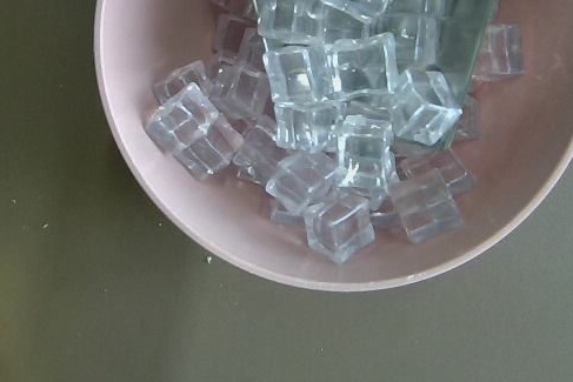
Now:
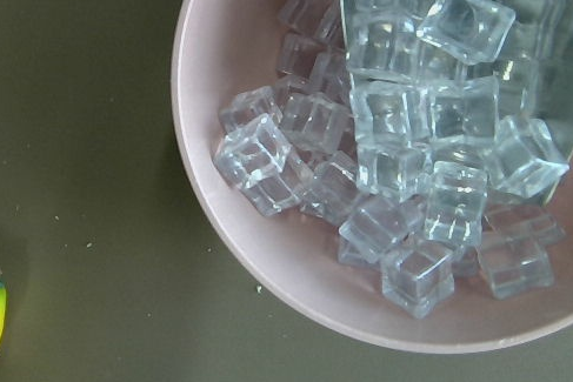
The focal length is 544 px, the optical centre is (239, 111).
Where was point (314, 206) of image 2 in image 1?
[248, 171]
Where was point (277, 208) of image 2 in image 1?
[210, 173]
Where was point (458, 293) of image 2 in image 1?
[379, 241]
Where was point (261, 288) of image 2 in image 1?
[209, 257]
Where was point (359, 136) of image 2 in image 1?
[275, 97]
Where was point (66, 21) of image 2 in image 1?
[15, 14]
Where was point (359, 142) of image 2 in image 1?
[275, 102]
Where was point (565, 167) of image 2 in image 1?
[457, 111]
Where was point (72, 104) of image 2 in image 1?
[24, 91]
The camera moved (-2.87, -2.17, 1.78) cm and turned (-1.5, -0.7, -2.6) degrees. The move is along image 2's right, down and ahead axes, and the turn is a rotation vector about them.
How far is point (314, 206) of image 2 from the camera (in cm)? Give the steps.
In image 1: (248, 171)
Lens distortion: small
Without the rotation = (248, 171) rotated by (1.5, 0.7, 2.6) degrees = (252, 157)
Shift in x = 252 - 314 = -62 px
Pixels from centre = 252 - 239 = 13 px
Depth = (focal length * move right - pixels from centre * move ahead) / shift = (544 * (-2.87) - 13 * 1.78) / (-62) = (-1561.28 - 23.14) / (-62) = -1584.42 / (-62) = 25.6 cm
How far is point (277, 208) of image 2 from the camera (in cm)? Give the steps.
In image 1: (210, 173)
Lens distortion: small
Without the rotation = (210, 173) rotated by (1.5, 0.7, 2.6) degrees = (214, 157)
Shift in x = 214 - 277 = -63 px
Pixels from centre = 214 - 239 = -25 px
Depth = (focal length * move right - pixels from centre * move ahead) / shift = (544 * (-2.87) - (-25) * 1.78) / (-63) = (-1561.28 - (-44.5)) / (-63) = -1516.78 / (-63) = 24.1 cm
